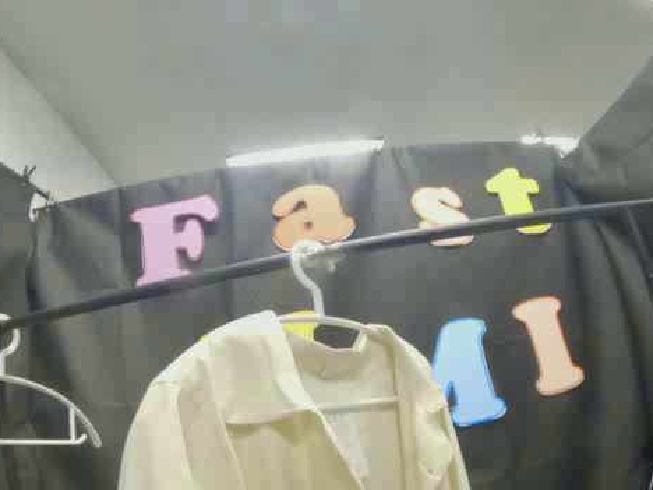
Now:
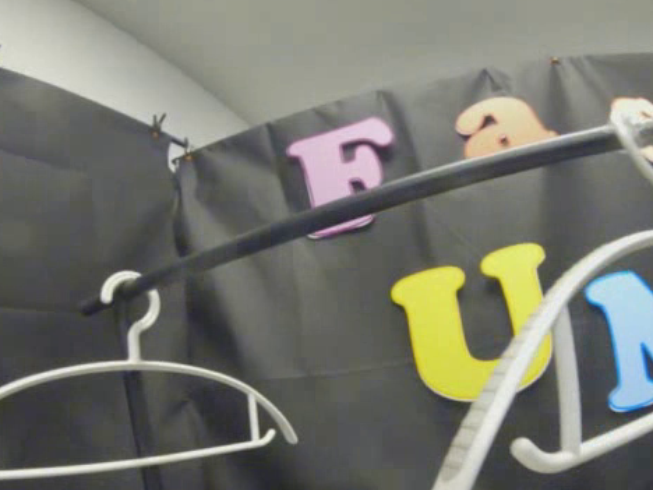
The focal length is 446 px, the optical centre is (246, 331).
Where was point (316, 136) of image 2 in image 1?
[156, 206]
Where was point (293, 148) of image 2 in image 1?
[135, 215]
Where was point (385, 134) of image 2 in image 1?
[213, 211]
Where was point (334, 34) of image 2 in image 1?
[202, 102]
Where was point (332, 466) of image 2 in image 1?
hidden
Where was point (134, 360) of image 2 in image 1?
[1, 374]
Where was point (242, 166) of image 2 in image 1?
[90, 224]
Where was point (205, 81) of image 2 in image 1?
[82, 132]
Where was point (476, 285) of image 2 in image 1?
hidden
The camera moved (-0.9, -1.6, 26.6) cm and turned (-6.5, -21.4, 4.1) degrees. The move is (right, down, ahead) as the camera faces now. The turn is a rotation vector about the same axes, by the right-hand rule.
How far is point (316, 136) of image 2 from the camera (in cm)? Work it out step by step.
Match in image 1: (156, 206)
Lens distortion: too large to triangulate
Depth ≈ 121.7 cm
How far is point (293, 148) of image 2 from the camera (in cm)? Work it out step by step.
Match in image 1: (135, 215)
Lens distortion: too large to triangulate
Depth ≈ 123.9 cm
